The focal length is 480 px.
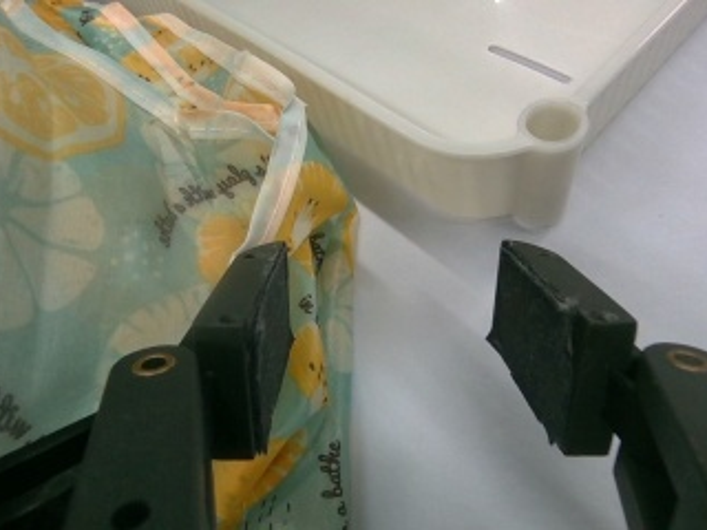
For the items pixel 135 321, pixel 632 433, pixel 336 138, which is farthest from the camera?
pixel 336 138

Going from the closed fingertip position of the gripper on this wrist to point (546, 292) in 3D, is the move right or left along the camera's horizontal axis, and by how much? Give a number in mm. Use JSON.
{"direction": "right", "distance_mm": 21}

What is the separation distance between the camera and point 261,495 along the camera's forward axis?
110 millimetres

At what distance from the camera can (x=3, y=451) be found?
79 mm

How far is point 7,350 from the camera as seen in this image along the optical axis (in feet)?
0.265

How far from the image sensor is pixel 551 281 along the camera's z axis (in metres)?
0.082

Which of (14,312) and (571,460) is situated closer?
(14,312)

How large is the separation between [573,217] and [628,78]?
42 mm

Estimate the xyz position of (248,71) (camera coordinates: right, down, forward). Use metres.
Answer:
(-0.029, -0.054, 0.135)

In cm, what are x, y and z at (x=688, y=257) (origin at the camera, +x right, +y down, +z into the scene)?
(9.4, -0.2, 13.1)

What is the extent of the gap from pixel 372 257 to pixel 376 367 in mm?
37

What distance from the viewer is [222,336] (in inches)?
2.70

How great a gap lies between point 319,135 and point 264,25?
8.8 centimetres

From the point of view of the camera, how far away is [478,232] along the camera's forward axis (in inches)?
5.96

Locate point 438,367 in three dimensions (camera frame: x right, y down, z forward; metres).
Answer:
(0.024, 0.029, 0.134)

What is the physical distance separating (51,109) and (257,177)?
49 millimetres

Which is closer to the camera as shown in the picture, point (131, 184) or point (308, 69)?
point (131, 184)

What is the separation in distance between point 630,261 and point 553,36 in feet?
0.314

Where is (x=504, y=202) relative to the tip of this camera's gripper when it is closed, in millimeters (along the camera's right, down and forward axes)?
(32, -25, 26)

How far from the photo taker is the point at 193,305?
3.93 inches

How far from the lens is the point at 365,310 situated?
148mm

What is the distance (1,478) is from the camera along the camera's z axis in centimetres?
5.8

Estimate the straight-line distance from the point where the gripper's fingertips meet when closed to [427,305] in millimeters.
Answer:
34

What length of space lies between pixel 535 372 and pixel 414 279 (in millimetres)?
67

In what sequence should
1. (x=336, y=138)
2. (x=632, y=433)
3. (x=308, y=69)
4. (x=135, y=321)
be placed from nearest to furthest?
(x=632, y=433)
(x=135, y=321)
(x=308, y=69)
(x=336, y=138)

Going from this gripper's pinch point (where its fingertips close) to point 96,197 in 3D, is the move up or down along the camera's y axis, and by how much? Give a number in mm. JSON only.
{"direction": "up", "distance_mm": 21}

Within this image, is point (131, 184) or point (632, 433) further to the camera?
point (131, 184)
